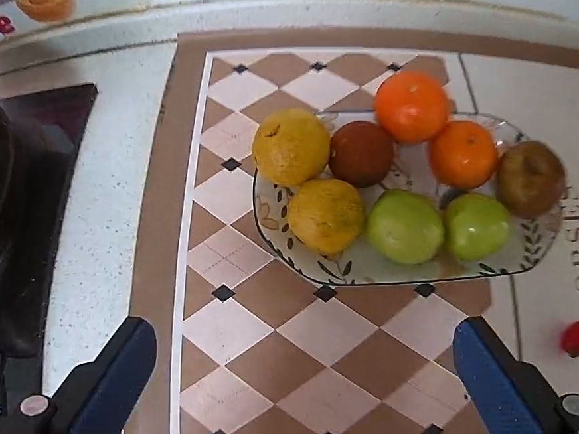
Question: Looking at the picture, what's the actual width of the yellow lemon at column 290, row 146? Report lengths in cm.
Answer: ~5.9 cm.

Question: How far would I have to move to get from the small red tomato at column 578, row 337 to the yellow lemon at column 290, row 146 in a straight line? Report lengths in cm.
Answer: ~29.5 cm.

